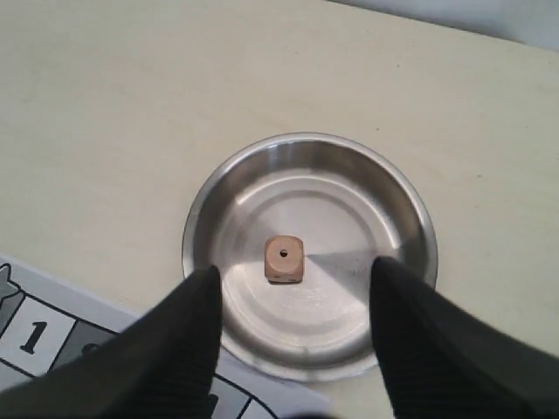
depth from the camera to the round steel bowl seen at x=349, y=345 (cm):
31
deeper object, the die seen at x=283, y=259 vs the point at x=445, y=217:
point at x=445, y=217
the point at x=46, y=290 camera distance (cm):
33
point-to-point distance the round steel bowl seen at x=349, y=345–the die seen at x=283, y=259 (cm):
8
